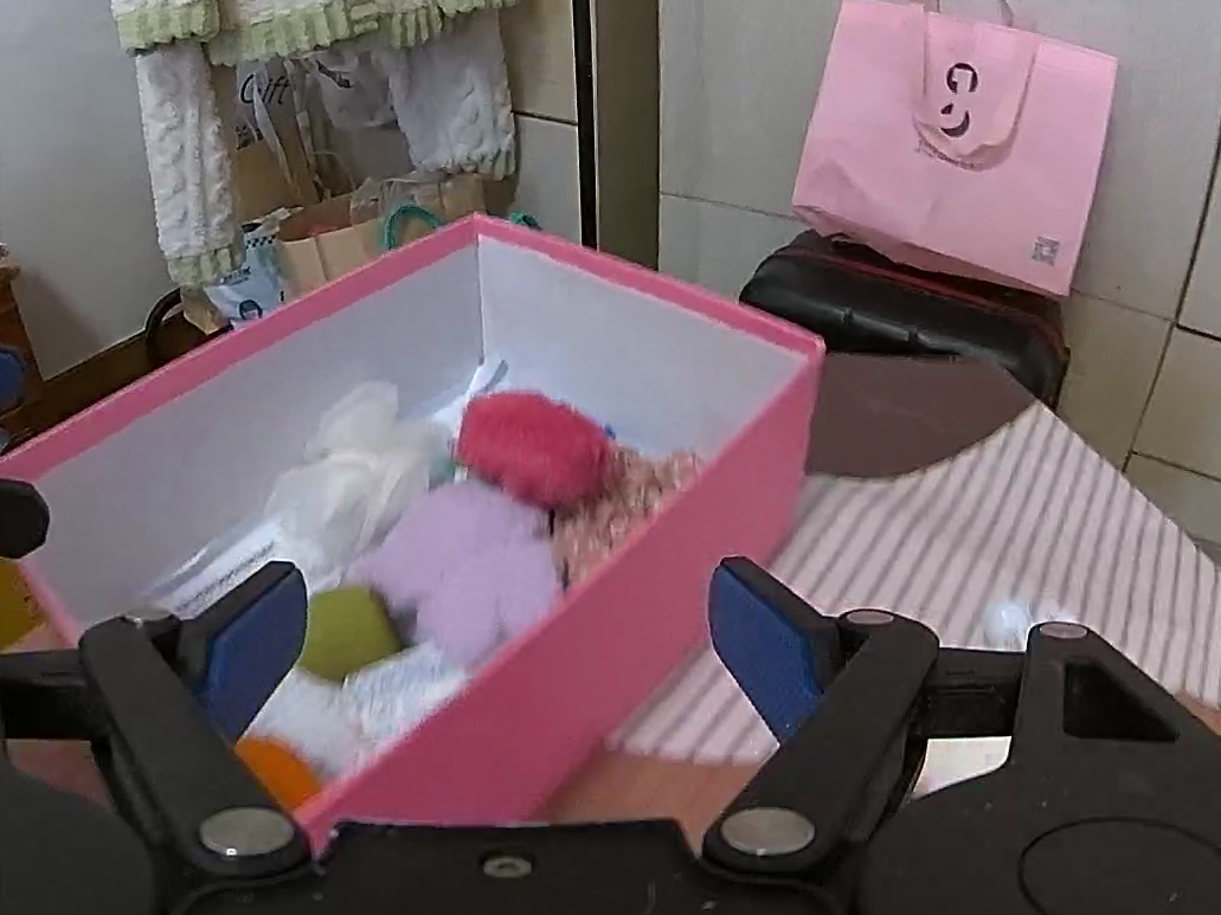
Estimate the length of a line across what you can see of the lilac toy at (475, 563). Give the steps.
Real size ≈ 6.8 cm
Endpoints: (411, 629), (531, 506)
Size in the image = √((531 - 411)² + (629 - 506)²) = 172 px
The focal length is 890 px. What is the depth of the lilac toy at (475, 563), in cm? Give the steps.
Depth = focal length · real size / size in the image = 890 · 6.8 / 172 = 35.2 cm
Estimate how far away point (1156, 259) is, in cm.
79.6
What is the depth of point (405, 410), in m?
0.471
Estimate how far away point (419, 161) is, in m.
1.374
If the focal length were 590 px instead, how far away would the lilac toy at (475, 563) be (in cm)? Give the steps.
Depth = focal length · real size / size in the image = 590 · 6.8 / 172 = 23.3 cm
